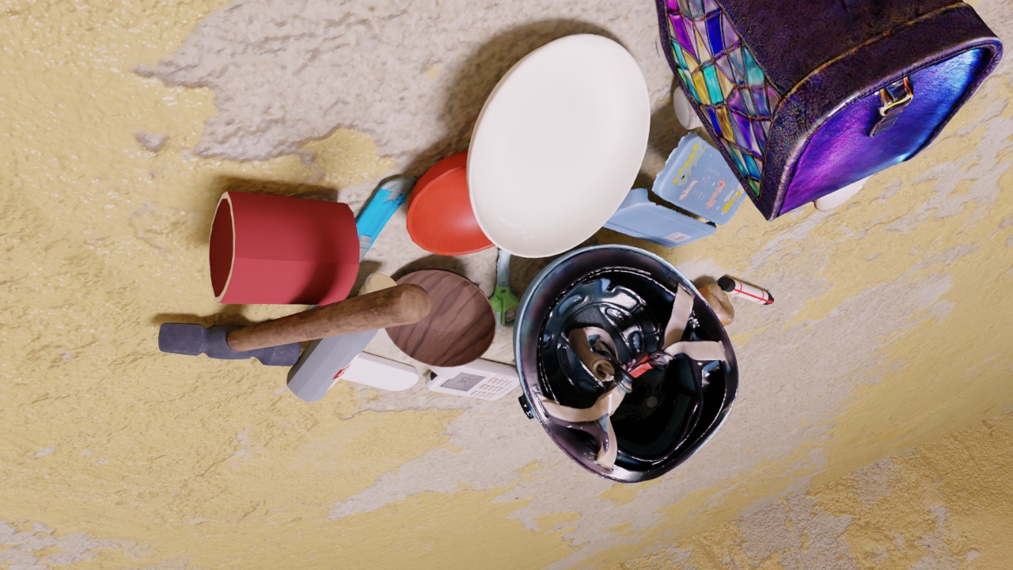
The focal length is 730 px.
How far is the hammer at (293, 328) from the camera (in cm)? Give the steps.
Edges: (163, 352), (430, 307)
True size across the line of sight ≈ 22.1 cm
Apparent size = √((430 − 163)² + (352 − 307)²) = 271 px
Distance = focal length × true size / apparent size = 730 × 22.1 / 271 = 59.5 cm
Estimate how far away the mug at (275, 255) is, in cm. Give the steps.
Edges: (209, 247), (359, 247)
True size across the line of sight ≈ 12.2 cm
Apparent size = 359 − 209 = 150 px
Distance = focal length × true size / apparent size = 730 × 12.2 / 150 = 59.4 cm
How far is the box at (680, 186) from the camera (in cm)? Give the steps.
Edges: (712, 145), (626, 235)
True size across the line of sight ≈ 12.3 cm
Apparent size = √((712 − 626)² + (235 − 145)²) = 124 px
Distance = focal length × true size / apparent size = 730 × 12.3 / 124 = 72.4 cm
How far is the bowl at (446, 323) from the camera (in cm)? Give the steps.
Edges: (386, 328), (495, 327)
True size across the line of sight ≈ 11.2 cm
Apparent size = √((495 − 386)² + (328 − 327)²) = 109 px
Distance = focal length × true size / apparent size = 730 × 11.2 / 109 = 75.0 cm
